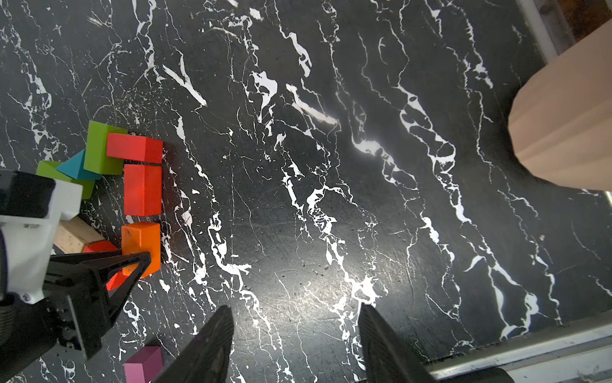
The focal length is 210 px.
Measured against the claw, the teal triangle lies left.
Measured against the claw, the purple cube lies left.
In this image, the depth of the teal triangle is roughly 0.281 m.
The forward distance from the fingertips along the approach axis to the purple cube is 0.090 m.
